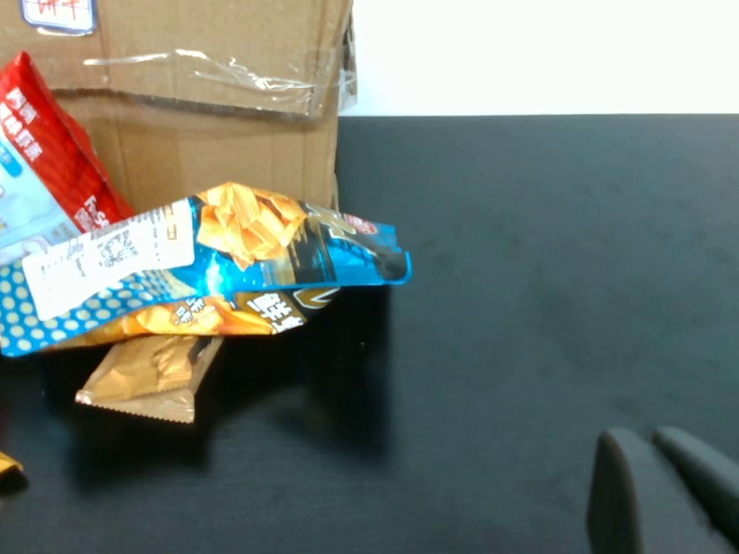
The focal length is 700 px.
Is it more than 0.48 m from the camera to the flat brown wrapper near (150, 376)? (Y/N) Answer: N
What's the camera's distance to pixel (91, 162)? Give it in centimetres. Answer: 40.2 cm
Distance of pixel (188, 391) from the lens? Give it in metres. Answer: 0.367 m
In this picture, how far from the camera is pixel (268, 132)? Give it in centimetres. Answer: 42.5 cm
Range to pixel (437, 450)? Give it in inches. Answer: 14.5 in
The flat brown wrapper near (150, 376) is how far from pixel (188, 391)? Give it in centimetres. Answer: 2.1 cm
